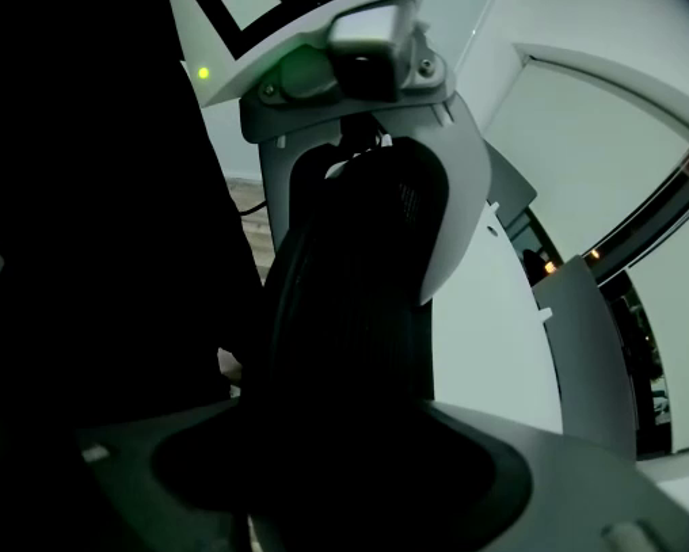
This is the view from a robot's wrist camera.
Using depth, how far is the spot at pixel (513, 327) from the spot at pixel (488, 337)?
14.6 cm
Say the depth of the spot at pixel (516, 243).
174.0 cm
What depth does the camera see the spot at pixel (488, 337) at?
51.1 cm
